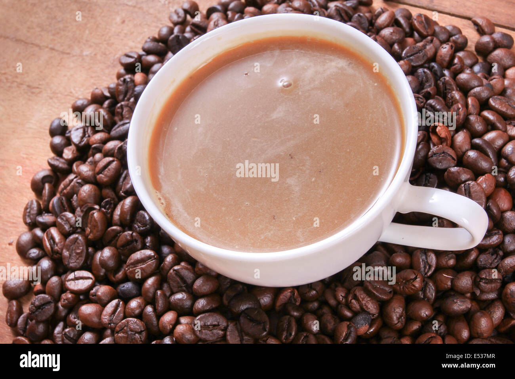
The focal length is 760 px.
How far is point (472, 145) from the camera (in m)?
0.265
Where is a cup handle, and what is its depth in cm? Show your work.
Location: (441, 209)
Endpoints: (387, 225), (487, 222)
Size in the image = √((487 - 387)² + (225 - 222)²) = 100 px
Physical size ≈ 2.8 cm
Distance from the camera = focal length · physical size / size in the image = 760 · 2.8 / 100 = 21.3 cm
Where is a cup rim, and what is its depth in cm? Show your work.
Location: (312, 246)
Endpoints: (133, 182), (413, 102)
Size in the image = √((413 - 133)² + (182 - 102)²) = 291 px
Physical size ≈ 8.2 cm
Distance from the camera = focal length · physical size / size in the image = 760 · 8.2 / 291 = 21.4 cm
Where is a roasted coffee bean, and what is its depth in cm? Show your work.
Location: (75, 251)
Endpoints: (71, 269), (77, 233)
Size in the image = √((77 - 71)² + (269 - 233)²) = 36 px
Physical size ≈ 1.3 cm
Distance from the camera = focal length · physical size / size in the image = 760 · 1.3 / 36 = 27.4 cm
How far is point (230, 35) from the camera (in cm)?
24.8
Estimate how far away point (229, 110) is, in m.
0.237
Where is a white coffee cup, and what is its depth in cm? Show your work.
Location: (341, 241)
Endpoints: (145, 89), (467, 248)
Size in the image = √((467 - 145)² + (248 - 89)²) = 359 px
Physical size ≈ 10.4 cm
Distance from the camera = focal length · physical size / size in the image = 760 · 10.4 / 359 = 22.0 cm
